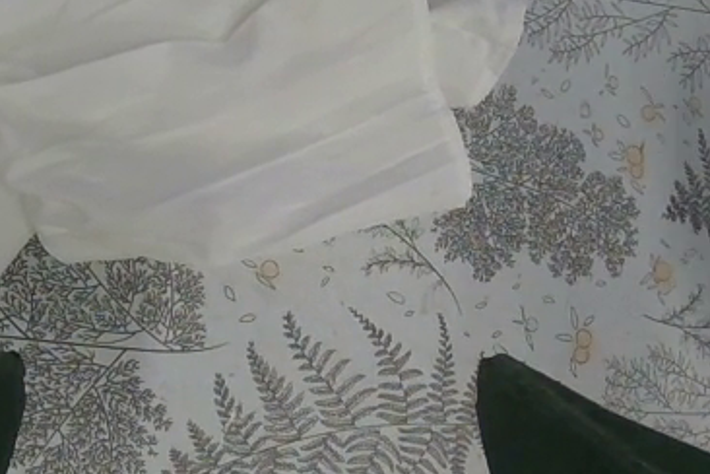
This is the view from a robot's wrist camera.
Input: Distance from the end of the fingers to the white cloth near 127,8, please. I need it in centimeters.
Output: Approx. 15.7 cm.
